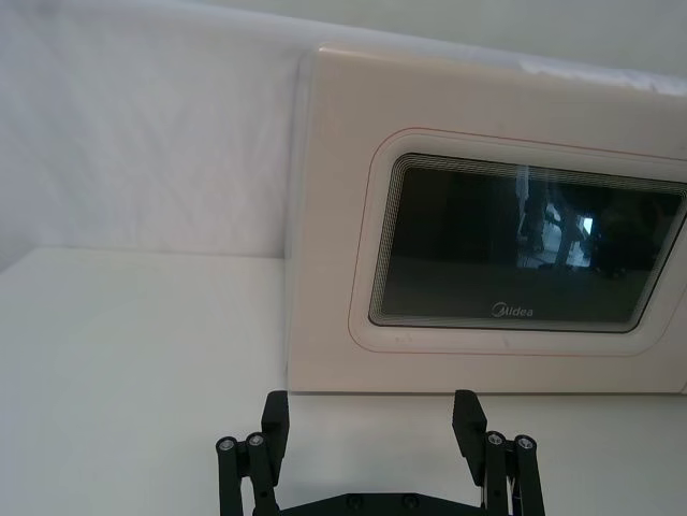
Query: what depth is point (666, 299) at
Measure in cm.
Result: 33.2 centimetres.
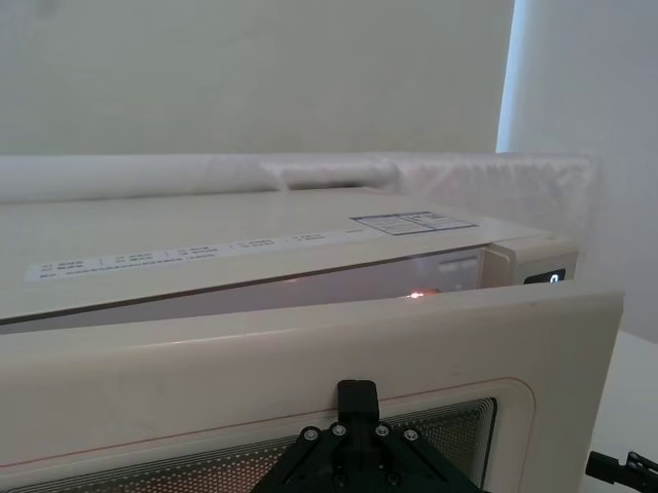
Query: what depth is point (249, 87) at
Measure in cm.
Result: 56.7 centimetres.
